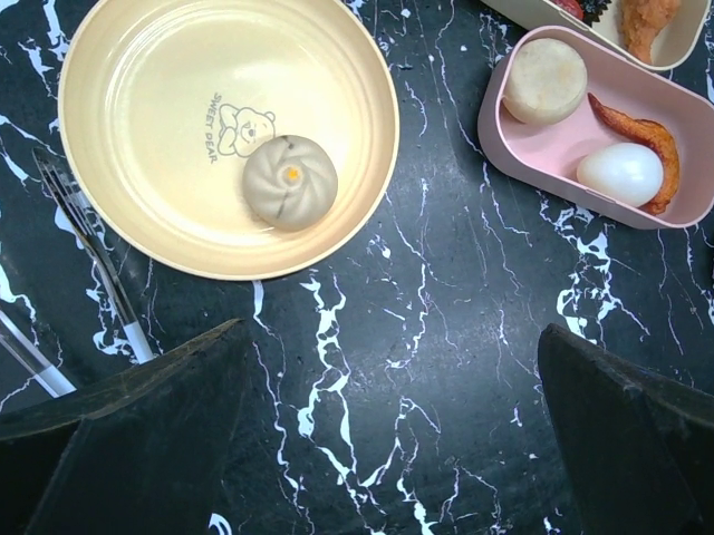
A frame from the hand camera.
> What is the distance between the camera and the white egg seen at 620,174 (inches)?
~13.3 in
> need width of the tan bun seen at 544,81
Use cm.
~5.3 cm
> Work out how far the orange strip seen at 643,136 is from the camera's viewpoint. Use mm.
~371 mm
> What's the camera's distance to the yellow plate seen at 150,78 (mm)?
~299 mm
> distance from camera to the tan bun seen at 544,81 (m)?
~0.325 m
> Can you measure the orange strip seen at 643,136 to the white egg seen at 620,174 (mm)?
~60 mm
